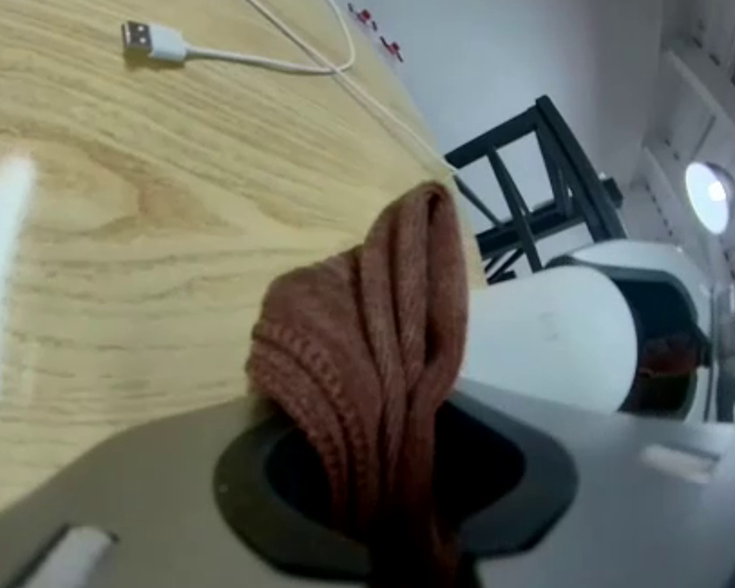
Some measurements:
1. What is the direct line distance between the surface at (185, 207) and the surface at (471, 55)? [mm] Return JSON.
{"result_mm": 2036}
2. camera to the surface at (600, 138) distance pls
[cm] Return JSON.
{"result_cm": 196.8}
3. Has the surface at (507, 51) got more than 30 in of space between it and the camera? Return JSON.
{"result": true}
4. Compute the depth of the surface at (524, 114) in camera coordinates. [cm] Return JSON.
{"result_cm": 58.3}
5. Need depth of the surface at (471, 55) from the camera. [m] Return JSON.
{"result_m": 1.269}
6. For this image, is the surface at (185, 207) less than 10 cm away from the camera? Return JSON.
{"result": true}
